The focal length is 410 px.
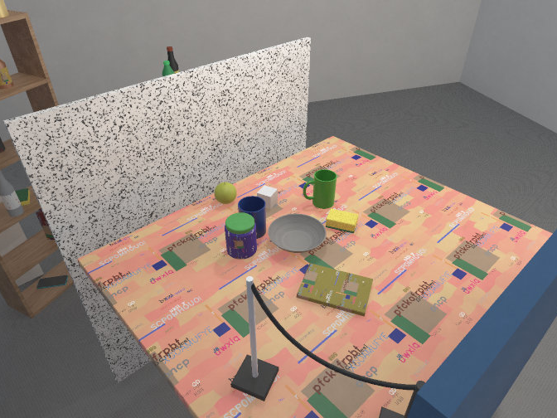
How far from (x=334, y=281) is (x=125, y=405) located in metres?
1.17

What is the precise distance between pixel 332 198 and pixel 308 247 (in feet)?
0.73

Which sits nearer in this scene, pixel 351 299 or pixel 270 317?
pixel 270 317

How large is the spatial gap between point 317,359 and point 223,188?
2.376 ft

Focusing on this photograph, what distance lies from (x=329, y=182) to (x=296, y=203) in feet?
0.48

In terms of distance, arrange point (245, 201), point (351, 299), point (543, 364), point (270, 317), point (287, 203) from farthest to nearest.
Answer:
1. point (543, 364)
2. point (287, 203)
3. point (245, 201)
4. point (351, 299)
5. point (270, 317)

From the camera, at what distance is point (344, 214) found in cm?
127.6

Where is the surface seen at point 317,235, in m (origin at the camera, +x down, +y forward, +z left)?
(0.079, 1.223, -0.117)

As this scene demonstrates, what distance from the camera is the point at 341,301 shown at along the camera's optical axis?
1.03 metres

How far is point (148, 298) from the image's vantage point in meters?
1.05

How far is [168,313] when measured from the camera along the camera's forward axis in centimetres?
101.3

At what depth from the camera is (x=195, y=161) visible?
1.52m

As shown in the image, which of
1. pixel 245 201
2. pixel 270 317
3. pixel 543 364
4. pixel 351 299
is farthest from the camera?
pixel 543 364

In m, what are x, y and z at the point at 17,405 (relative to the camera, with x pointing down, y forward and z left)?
(0.817, 1.690, 1.083)

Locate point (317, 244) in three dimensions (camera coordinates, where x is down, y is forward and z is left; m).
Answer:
(0.101, 1.191, -0.111)

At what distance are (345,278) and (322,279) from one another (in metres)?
0.06

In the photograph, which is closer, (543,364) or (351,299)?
(351,299)

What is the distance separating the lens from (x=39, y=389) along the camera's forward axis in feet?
5.73

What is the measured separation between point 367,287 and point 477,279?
0.30 meters

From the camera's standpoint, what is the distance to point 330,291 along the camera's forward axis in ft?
3.46

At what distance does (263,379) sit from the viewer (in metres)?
0.86

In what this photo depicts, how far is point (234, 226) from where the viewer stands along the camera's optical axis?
1.11 m

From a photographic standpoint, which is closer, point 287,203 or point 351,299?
point 351,299
